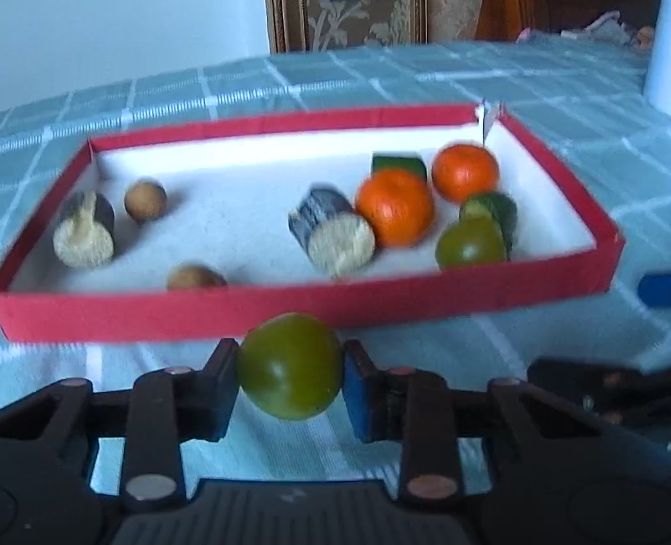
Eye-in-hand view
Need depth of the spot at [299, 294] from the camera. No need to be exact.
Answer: It's about 0.19 meters away.
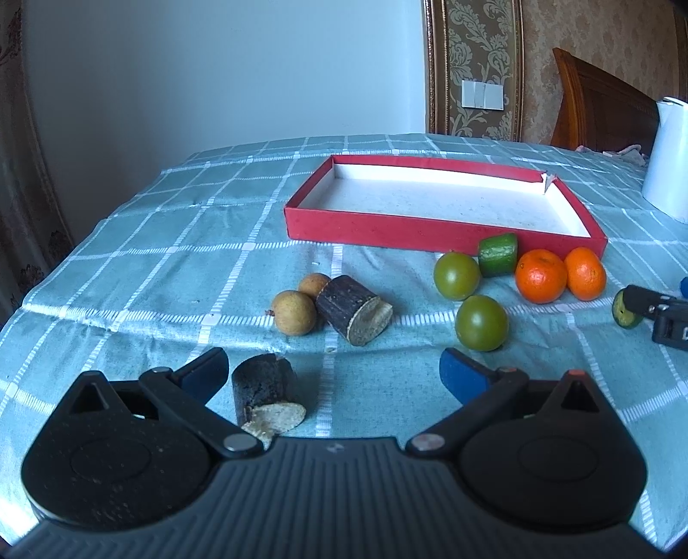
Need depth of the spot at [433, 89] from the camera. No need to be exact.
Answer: It's about 0.81 meters away.
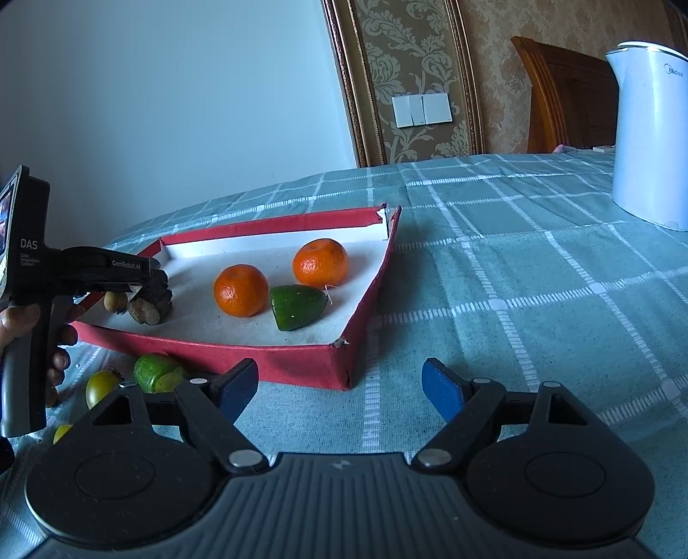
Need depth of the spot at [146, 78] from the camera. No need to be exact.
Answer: It's about 0.66 meters away.
